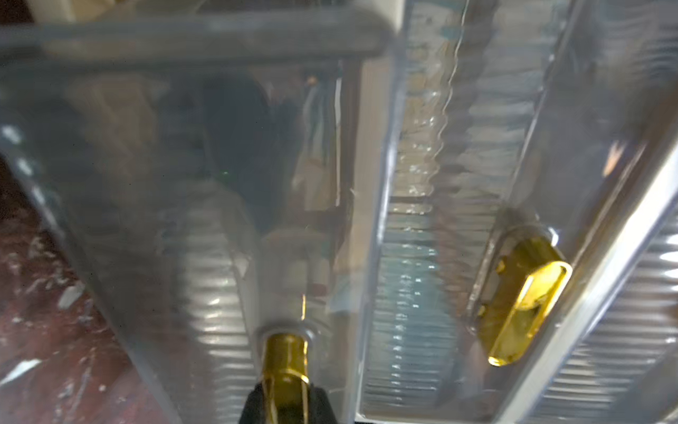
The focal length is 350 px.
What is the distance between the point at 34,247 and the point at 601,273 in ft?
0.58

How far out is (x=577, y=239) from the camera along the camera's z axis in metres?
0.11

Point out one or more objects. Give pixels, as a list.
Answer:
- bottom drawer [165, 172]

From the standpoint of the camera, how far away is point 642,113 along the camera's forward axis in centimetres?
9.4

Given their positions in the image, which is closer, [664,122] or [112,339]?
[664,122]

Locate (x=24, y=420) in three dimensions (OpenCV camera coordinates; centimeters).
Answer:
(-10.4, 6.4, 10.4)

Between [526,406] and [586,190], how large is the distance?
117 mm

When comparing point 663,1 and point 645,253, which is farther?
point 645,253

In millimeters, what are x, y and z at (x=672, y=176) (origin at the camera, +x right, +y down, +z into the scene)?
(83, -9, 103)

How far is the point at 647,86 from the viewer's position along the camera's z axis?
90mm

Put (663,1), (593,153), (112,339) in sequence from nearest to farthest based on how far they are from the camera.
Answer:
(663,1) < (593,153) < (112,339)

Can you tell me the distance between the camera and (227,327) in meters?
0.09

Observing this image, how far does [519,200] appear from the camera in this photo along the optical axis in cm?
10.3

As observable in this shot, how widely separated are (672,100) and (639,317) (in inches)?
3.26

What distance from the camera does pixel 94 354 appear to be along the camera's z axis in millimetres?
136

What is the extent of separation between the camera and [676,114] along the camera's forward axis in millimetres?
94

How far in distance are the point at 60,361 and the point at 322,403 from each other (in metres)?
0.10

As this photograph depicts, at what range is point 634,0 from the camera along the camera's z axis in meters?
0.08
